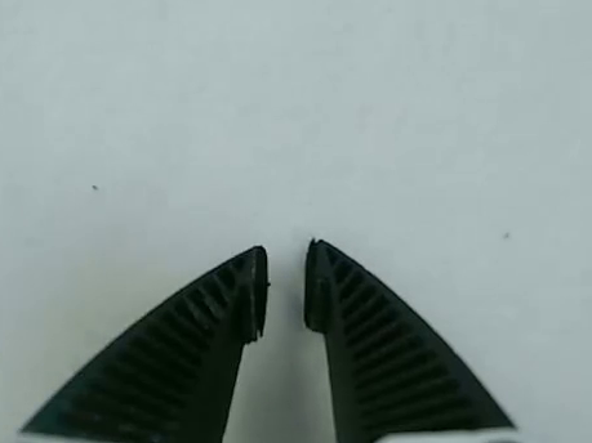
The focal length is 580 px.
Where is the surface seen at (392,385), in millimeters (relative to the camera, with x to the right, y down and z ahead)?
(15, 26, 93)

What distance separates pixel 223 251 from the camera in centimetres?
17.0

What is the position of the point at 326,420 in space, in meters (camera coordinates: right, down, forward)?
(0.009, 0.055, 0.162)

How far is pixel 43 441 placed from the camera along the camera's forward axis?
0.263 ft

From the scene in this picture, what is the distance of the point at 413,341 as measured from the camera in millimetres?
100

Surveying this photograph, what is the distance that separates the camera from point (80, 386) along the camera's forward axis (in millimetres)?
93

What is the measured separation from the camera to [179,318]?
10.7 centimetres

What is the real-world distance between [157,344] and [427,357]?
0.046m

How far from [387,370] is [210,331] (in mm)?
33

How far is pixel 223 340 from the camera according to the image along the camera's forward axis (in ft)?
0.356

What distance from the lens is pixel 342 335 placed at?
0.105 m

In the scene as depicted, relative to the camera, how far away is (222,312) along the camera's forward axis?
111 mm

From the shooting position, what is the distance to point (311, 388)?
16.3 centimetres

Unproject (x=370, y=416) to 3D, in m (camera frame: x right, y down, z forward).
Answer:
(0.011, 0.030, 0.089)

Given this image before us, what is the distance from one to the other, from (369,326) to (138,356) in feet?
0.132
